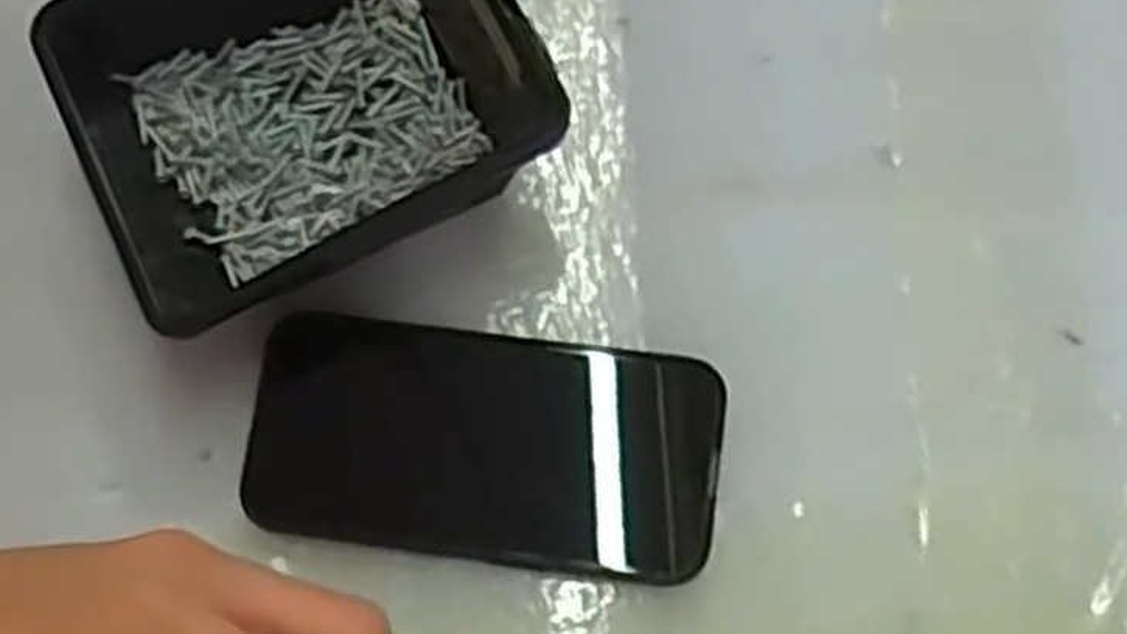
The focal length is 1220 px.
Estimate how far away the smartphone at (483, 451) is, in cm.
39.2
